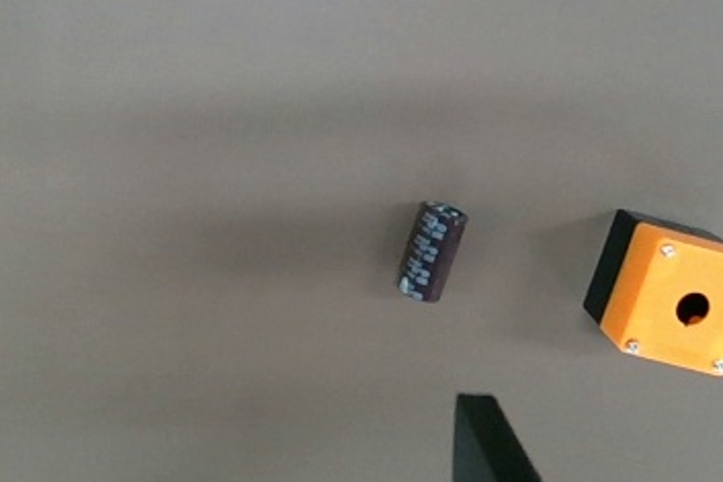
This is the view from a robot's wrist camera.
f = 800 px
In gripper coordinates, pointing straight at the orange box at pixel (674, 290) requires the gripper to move down.
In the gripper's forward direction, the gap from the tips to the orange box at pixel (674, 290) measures 312mm.
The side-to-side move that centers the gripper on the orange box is 256mm right.
